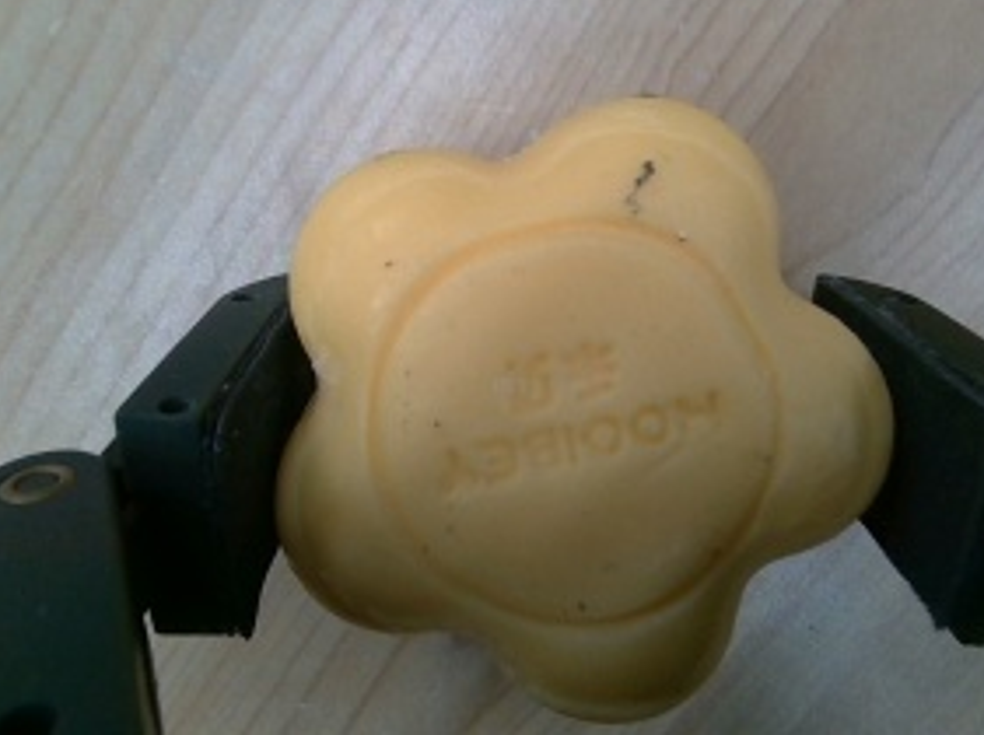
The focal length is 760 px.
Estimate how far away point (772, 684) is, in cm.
10.8
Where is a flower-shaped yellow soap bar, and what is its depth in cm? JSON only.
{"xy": [593, 428], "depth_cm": 6.2}
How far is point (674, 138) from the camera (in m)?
0.067
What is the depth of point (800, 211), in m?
0.101
